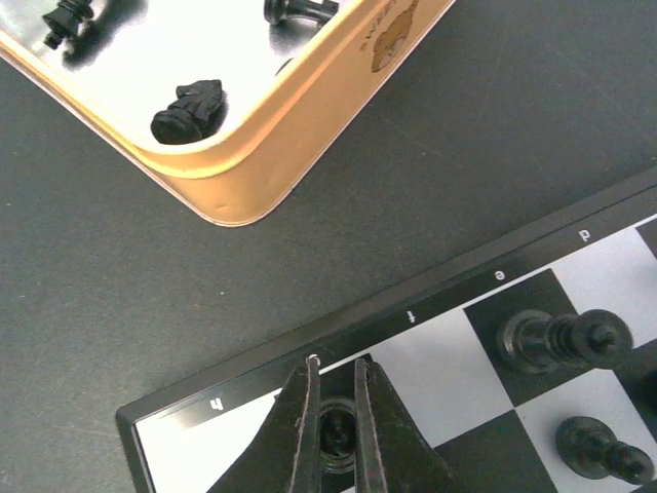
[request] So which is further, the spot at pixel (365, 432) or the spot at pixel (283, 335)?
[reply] The spot at pixel (283, 335).
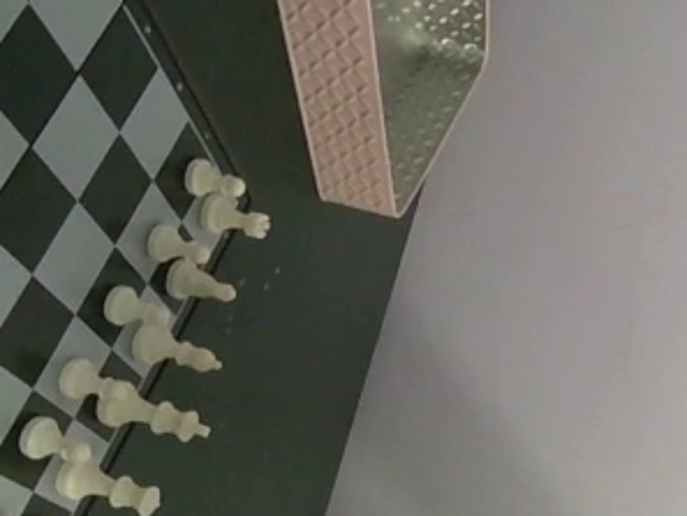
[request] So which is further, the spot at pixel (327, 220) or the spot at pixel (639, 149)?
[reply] The spot at pixel (639, 149).
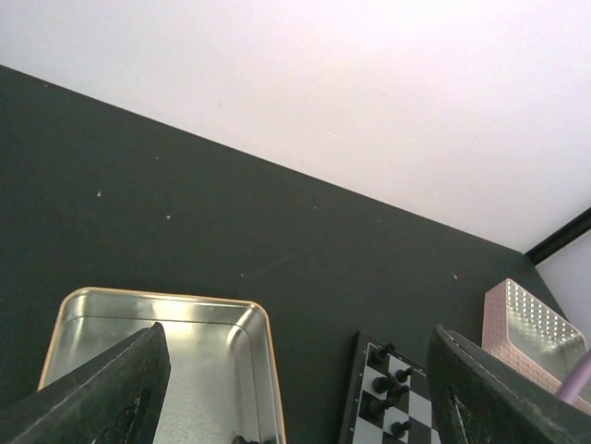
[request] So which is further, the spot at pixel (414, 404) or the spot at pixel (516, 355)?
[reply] The spot at pixel (516, 355).
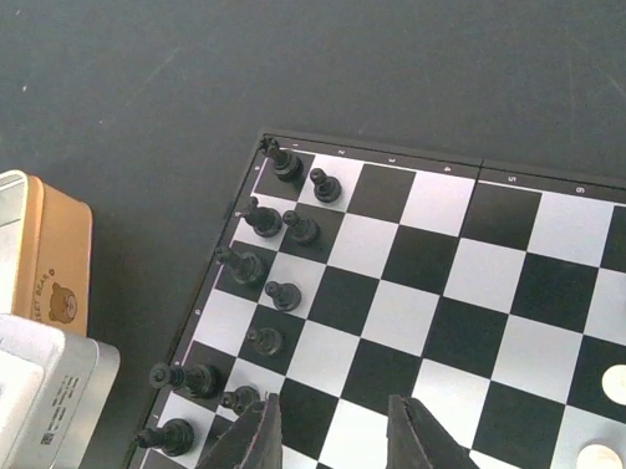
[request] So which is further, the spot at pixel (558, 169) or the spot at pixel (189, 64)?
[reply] The spot at pixel (189, 64).
